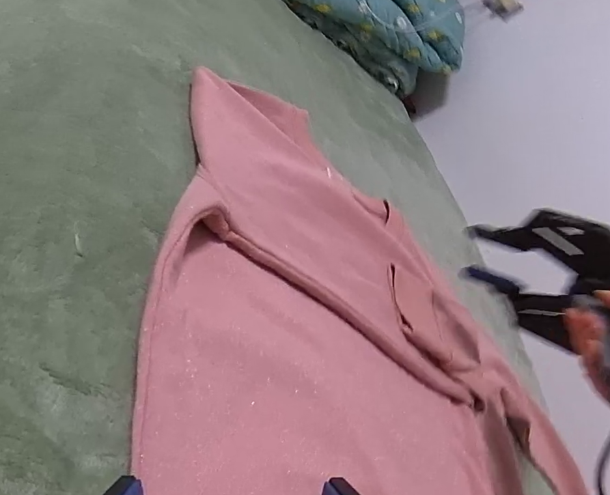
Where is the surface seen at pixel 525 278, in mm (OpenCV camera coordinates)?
(479, 46, 1035)

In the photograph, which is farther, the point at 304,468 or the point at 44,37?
the point at 44,37

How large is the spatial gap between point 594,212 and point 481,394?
2.373 ft

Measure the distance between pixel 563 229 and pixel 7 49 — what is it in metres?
0.42

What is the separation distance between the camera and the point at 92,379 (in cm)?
18.3

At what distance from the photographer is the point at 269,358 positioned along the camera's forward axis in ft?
0.87

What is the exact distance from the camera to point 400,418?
33.9 cm

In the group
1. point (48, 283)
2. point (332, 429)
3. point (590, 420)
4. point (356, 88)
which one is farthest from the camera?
point (356, 88)

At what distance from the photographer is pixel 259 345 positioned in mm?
264

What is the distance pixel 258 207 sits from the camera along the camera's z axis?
0.35m

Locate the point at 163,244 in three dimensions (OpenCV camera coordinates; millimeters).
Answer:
(-72, -3, 256)

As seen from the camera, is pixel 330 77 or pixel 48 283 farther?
pixel 330 77

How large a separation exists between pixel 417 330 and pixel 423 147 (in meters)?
0.95

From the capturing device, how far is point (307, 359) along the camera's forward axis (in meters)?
0.29

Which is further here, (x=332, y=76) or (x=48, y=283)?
(x=332, y=76)

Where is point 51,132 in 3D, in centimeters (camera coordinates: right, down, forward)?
(-13.7, -7.1, 25.6)

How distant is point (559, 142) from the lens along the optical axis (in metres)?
1.12

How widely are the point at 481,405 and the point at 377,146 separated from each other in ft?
1.72

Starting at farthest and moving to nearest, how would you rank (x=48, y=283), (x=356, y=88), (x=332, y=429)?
(x=356, y=88) > (x=332, y=429) > (x=48, y=283)

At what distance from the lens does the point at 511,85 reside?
1.31 metres

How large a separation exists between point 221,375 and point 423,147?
1160mm

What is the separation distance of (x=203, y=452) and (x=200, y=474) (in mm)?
10

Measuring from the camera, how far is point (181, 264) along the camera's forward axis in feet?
0.85
